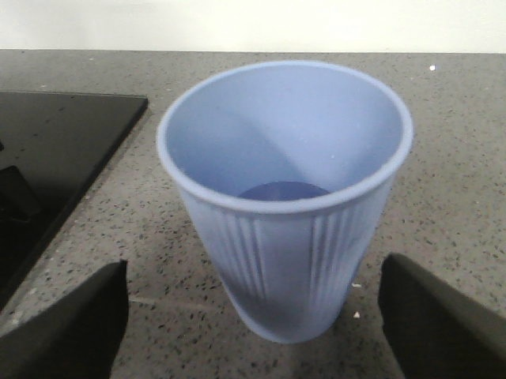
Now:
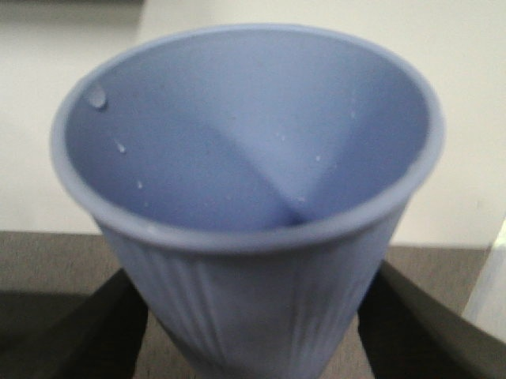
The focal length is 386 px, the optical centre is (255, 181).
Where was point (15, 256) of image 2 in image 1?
[66, 70]
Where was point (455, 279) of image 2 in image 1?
out of view
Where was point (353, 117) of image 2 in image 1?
moved
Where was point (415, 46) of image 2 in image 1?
out of view
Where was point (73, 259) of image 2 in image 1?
[130, 72]
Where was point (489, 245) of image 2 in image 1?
out of view
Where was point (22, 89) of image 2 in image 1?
out of view
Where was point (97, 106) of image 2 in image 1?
moved
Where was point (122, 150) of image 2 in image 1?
moved
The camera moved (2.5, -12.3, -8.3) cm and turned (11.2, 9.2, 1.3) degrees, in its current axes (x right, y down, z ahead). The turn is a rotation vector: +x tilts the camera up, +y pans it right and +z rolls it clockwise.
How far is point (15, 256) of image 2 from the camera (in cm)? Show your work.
In image 1: (66, 70)
Lens distortion: small
Corrected for the turn = (66, 70) rotated by (-11.2, -9.2, -1.3) degrees = (-11, 147)
Parallax in y = 147 - 256 = -109 px
Pixels from centre = 147 - 181 = -34 px
Depth = (focal length × move down - pixels from centre × move ahead) / parallax = (386 × (-12.3) - (-34) × (-8.3)) / (-109) = (-4747.8 - 282.2) / (-109) = -5030 / (-109) = 46.1 cm
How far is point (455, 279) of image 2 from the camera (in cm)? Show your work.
In image 1: out of view, so can't triangulate
Depth ≈ 44.0 cm
